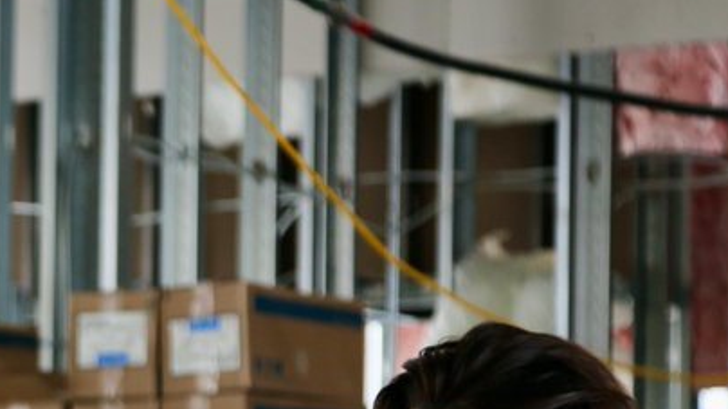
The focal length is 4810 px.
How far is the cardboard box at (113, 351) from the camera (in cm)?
1390.5
